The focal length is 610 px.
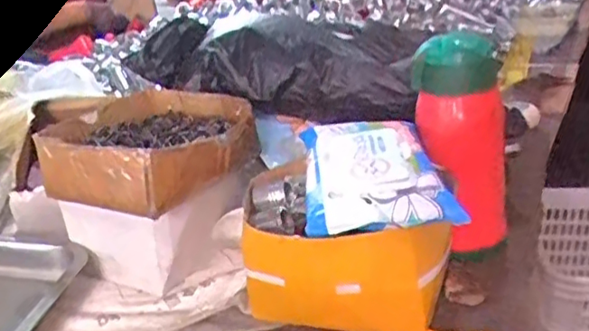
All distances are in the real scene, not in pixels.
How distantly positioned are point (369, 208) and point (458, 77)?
7.02 inches

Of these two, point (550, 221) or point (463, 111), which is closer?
point (463, 111)

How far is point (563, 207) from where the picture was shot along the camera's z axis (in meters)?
1.464

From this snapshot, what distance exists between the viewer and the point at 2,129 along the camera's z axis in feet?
2.325

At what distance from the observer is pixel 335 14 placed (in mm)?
1076

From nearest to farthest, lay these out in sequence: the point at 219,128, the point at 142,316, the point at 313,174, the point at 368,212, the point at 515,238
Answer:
the point at 368,212 → the point at 313,174 → the point at 142,316 → the point at 219,128 → the point at 515,238

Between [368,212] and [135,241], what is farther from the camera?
[135,241]

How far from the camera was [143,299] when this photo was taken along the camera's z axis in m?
0.572

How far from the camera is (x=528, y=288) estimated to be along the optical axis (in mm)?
1078

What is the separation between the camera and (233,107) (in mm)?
628

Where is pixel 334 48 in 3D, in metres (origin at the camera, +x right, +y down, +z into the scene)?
(0.043, -0.126, 0.657)

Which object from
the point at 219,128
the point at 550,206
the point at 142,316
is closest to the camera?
the point at 142,316

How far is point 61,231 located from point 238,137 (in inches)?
8.42

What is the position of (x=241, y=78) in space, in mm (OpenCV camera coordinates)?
(-58, -96, 669)

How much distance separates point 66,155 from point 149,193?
97 mm

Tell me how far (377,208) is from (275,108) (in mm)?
269

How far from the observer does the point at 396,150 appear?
1.617 ft

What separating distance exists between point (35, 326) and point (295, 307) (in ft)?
0.763

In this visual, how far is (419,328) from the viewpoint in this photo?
1.553ft

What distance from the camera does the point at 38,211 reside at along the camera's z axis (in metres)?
0.621

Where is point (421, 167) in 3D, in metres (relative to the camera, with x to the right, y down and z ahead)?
(0.100, 0.002, 0.479)

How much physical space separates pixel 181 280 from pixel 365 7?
69.2cm

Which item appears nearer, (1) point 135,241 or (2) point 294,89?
(1) point 135,241
